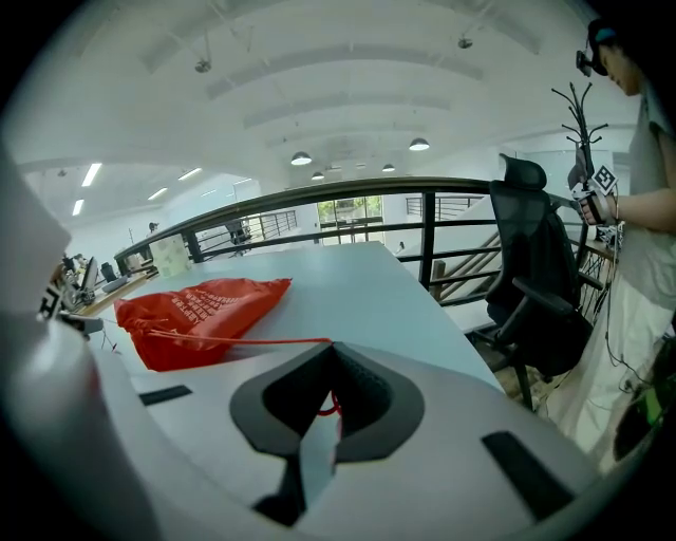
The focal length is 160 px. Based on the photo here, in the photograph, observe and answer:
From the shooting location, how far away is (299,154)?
3.39 meters

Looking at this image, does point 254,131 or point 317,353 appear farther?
point 254,131

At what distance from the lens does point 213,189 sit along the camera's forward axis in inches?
169.94

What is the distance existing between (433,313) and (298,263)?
402 mm

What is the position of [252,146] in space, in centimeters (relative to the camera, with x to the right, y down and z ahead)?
(-236.0, -340.5, 363.8)

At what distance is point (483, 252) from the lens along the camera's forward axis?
0.78m

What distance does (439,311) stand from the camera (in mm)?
216

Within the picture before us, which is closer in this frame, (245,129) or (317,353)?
(317,353)

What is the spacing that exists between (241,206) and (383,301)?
0.81m

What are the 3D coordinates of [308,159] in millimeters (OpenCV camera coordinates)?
(-644, -2596, 3454)

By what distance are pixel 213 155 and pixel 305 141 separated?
276.3cm

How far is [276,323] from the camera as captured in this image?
23.7 centimetres

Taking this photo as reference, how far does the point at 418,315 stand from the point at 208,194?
6611 millimetres

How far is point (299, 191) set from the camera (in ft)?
2.26

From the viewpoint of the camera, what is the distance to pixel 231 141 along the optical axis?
283.2 cm

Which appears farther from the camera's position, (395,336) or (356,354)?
(395,336)

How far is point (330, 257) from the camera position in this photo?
523mm

